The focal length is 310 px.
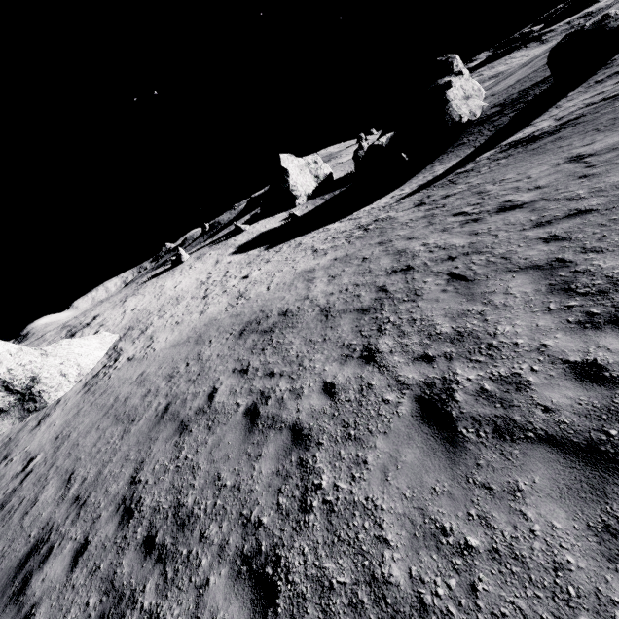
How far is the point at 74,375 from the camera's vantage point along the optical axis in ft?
54.7

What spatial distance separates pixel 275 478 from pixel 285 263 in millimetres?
17194

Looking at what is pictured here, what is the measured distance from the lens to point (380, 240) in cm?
1455

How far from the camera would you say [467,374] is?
4.90 m

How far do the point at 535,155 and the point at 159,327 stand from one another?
21509mm

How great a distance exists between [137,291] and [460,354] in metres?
35.1

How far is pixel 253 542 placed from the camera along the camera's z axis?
4393 millimetres

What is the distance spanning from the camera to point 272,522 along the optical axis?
4.51m

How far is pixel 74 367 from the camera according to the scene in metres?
16.9

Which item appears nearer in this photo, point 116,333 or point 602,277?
point 602,277

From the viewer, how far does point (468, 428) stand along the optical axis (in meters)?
4.12

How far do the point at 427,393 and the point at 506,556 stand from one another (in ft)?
7.49

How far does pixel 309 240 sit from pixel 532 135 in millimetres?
15908

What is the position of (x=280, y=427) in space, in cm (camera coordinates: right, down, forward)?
(-57, 235, 619)

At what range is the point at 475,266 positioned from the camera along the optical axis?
7.58 metres

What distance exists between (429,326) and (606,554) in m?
4.25

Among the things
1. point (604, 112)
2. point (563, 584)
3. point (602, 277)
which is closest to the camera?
point (563, 584)

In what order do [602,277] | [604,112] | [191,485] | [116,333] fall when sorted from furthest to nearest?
[116,333]
[604,112]
[191,485]
[602,277]

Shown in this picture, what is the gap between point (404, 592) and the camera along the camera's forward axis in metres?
3.07

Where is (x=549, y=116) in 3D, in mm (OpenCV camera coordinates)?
(15374, -12385, 20063)

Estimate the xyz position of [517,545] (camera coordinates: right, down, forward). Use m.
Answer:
(1.95, 2.22, 2.92)

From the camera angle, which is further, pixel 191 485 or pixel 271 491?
pixel 191 485

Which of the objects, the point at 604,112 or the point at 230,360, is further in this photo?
the point at 604,112
